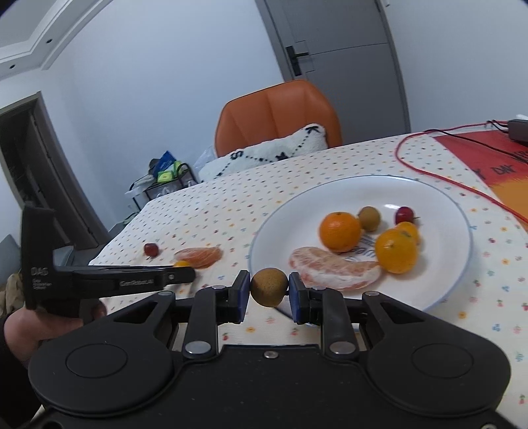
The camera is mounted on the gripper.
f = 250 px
To get the red fruit at (151, 249) sliding toward the small brown round fruit at (268, 286), which side of it do I hit, left or right, camera view? Answer in JSON.
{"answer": "left"}
To slide the red fruit at (151, 249) to the nearest side edge of the photo, which way should it move, right or left? Answer in JSON.
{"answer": "left"}
